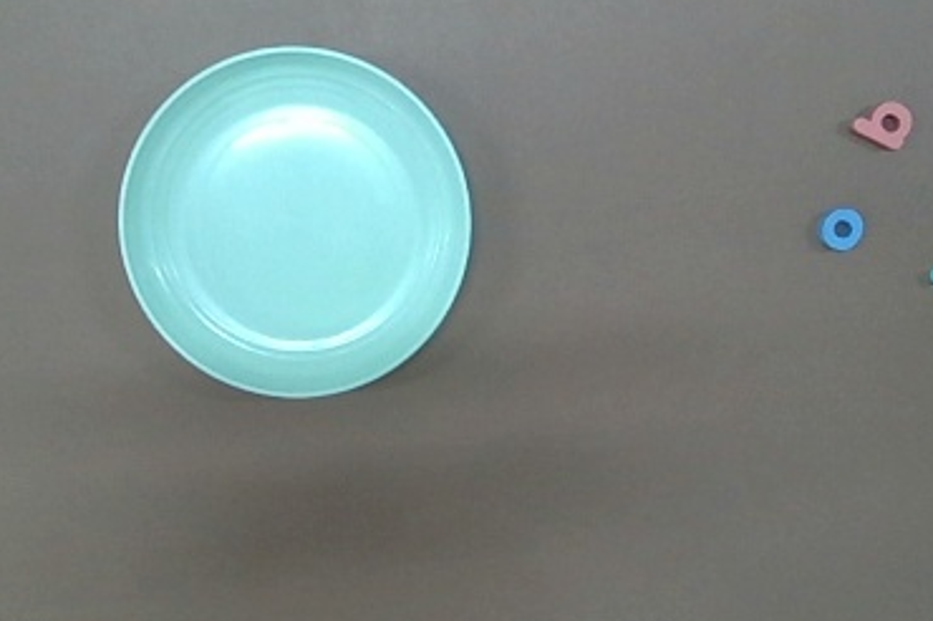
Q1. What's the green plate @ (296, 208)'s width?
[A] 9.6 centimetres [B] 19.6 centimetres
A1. [B] 19.6 centimetres

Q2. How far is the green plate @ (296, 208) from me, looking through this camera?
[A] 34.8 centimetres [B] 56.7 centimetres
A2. [B] 56.7 centimetres

